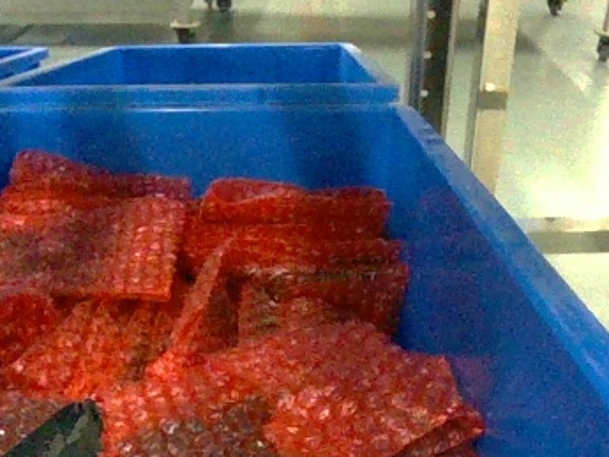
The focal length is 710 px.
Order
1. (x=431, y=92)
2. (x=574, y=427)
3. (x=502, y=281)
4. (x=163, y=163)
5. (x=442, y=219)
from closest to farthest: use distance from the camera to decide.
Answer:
(x=574, y=427)
(x=502, y=281)
(x=442, y=219)
(x=163, y=163)
(x=431, y=92)

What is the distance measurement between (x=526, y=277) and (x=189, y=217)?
0.30 m

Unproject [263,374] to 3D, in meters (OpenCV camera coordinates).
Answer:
(-0.018, 0.064, 0.309)

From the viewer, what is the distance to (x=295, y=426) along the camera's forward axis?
0.28 metres

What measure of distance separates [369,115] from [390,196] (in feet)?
0.25

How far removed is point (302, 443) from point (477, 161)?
0.63 m

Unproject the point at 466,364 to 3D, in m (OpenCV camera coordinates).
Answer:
(0.075, 0.063, 0.323)

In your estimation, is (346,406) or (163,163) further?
(163,163)

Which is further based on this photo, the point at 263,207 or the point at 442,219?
the point at 263,207

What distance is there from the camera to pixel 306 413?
0.29 metres

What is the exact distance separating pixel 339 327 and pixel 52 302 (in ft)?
0.53

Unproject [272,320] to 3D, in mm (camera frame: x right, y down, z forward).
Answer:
(-19, 56, 427)

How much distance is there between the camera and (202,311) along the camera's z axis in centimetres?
38.6

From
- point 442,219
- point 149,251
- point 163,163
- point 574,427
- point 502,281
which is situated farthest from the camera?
point 163,163

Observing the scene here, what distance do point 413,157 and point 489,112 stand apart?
39.1 cm

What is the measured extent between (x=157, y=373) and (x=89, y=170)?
0.26 meters

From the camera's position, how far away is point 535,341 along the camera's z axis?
0.24 meters

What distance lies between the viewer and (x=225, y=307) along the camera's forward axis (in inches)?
16.09

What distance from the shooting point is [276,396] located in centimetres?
29.9

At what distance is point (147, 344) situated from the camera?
0.39 meters

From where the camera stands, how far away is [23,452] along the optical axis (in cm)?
8.4

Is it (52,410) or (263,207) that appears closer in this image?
(52,410)

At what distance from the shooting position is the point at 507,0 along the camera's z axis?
0.79 metres
